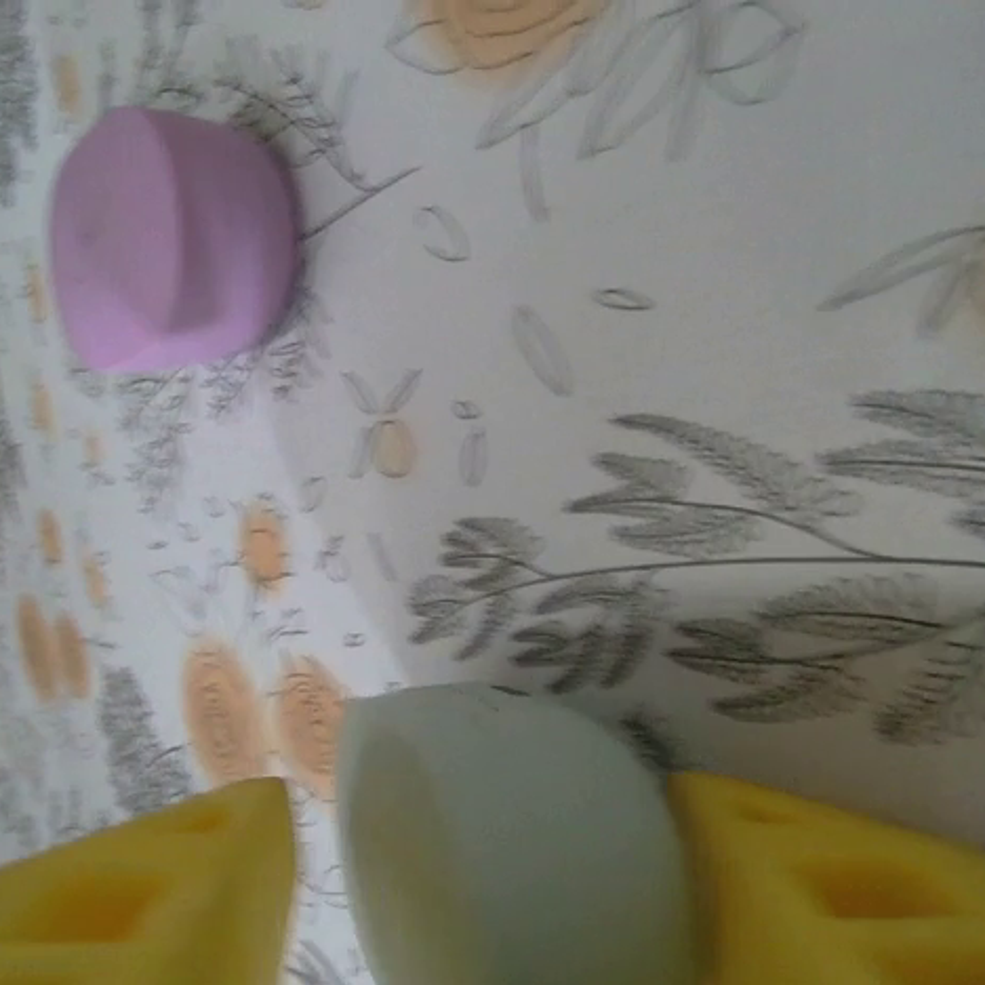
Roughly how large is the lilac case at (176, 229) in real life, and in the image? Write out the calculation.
Actual size ≈ 4.1 cm
Edge pixels: (176, 112), (176, 367)
Apparent size = 367 − 112 = 255 px
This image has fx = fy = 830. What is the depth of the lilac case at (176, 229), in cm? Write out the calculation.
Distance = focal length × actual size ÷ apparent size = 830 × 4.1 ÷ 255 = 13.3 cm
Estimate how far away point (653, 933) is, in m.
0.079
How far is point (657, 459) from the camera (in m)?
0.096
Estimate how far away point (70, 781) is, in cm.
29.3
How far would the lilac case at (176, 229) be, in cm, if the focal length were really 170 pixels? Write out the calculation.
Distance = focal length × actual size ÷ apparent size = 170 × 4.1 ÷ 255 = 2.7 cm
